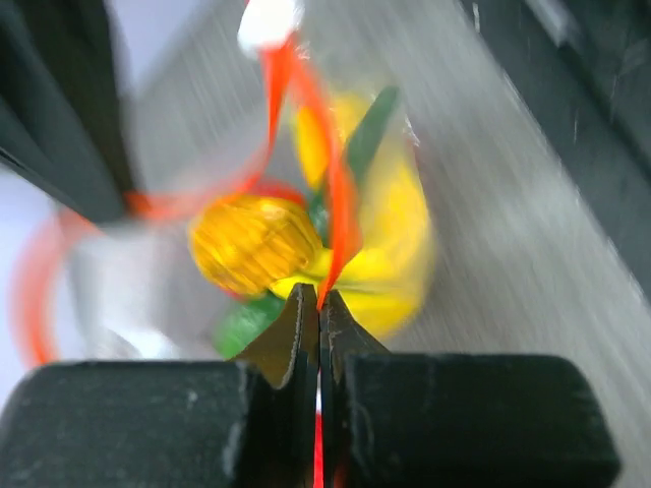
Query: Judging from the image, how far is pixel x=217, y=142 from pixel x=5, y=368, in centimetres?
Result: Approximately 44.7 centimetres.
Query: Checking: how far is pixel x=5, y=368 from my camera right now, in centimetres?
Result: Approximately 56.0 centimetres.
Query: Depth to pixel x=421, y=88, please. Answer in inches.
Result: Approximately 13.4 inches.
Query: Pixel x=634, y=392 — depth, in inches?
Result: Approximately 10.1 inches.
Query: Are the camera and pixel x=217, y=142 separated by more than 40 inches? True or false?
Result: False.
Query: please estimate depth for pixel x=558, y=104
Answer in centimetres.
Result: Approximately 28.9 centimetres.
